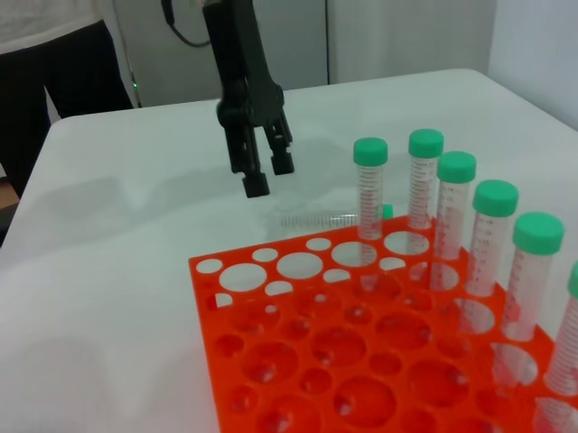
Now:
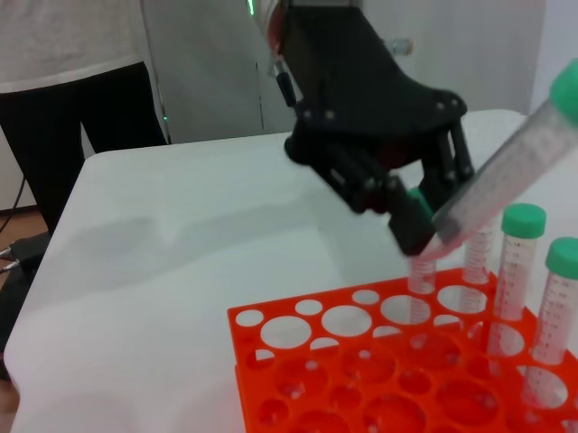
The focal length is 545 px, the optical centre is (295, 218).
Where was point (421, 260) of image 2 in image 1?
[369, 208]
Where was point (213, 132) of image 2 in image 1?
[183, 97]
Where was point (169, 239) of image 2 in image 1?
[135, 199]
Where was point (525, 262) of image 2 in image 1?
[458, 206]
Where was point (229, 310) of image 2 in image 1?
[190, 260]
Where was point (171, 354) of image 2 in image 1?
[138, 305]
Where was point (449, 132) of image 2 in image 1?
moved
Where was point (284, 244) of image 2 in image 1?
[248, 202]
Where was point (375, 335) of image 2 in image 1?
[326, 277]
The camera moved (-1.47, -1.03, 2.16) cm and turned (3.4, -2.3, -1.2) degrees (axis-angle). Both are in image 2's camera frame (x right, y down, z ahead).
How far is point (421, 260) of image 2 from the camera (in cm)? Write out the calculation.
Same point in image 1: (369, 208)
Lens distortion: small
Without the rotation = (369, 208) rotated by (-3.4, 2.3, 1.2) degrees = (391, 242)
Parallax in x = 391 - 421 = -30 px
Pixels from centre = 391 - 295 = 96 px
Depth = (focal length * move right - pixels from centre * move ahead) / parallax = (545 * (-1.47) - 96 * 2.16) / (-30) = (-801.15 - 207.36) / (-30) = -1008.51 / (-30) = 33.6 cm
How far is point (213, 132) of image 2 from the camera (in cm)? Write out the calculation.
Same point in image 1: (183, 97)
Lens distortion: small
Without the rotation = (183, 97) rotated by (-3.4, 2.3, 1.2) degrees = (209, 129)
Parallax in x = 209 - 213 = -4 px, too small to triangulate
Depth by eye: about 190.9 cm
